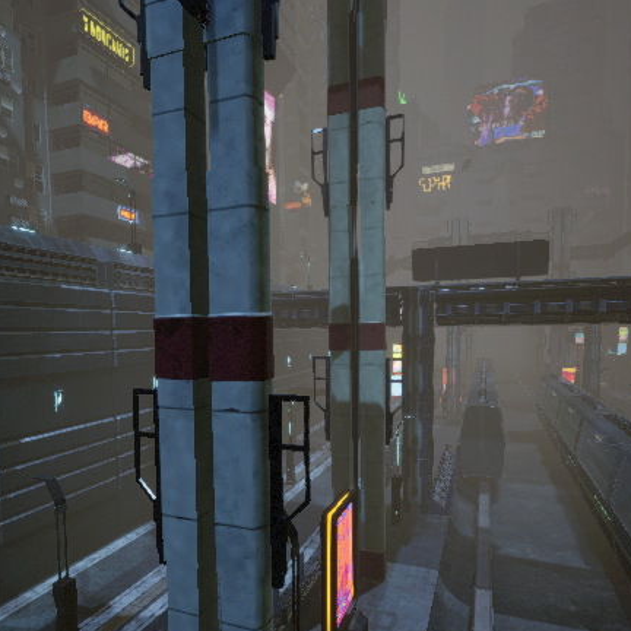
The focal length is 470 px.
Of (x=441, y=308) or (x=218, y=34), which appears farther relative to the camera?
(x=441, y=308)

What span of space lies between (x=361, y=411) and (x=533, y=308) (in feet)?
35.1

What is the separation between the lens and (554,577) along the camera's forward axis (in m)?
20.0

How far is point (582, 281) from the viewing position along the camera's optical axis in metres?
22.9

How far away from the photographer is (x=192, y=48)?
850 centimetres

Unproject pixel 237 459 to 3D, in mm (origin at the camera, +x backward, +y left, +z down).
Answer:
(-7737, 1349, 2482)

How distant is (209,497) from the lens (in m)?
8.40

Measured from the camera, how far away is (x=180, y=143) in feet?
27.2

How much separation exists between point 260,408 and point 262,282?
6.95ft

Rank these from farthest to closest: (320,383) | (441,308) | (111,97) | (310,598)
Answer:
1. (320,383)
2. (111,97)
3. (441,308)
4. (310,598)

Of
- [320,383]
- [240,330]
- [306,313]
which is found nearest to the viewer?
[240,330]

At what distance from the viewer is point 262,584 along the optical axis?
25.3 feet

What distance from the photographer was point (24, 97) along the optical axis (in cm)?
3223

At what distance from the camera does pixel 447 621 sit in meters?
16.2

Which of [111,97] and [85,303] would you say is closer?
[85,303]

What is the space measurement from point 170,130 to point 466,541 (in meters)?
23.3

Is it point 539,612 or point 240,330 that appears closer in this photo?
point 240,330

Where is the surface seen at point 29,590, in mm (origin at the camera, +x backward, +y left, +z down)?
(-16768, 11106, 10703)

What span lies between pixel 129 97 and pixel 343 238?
28265 mm

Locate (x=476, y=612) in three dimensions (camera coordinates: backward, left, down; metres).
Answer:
(-16.20, -5.84, 10.83)

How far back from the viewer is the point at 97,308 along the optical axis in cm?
2111

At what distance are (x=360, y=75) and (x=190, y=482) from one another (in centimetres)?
1620

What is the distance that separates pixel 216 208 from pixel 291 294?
66.8 ft
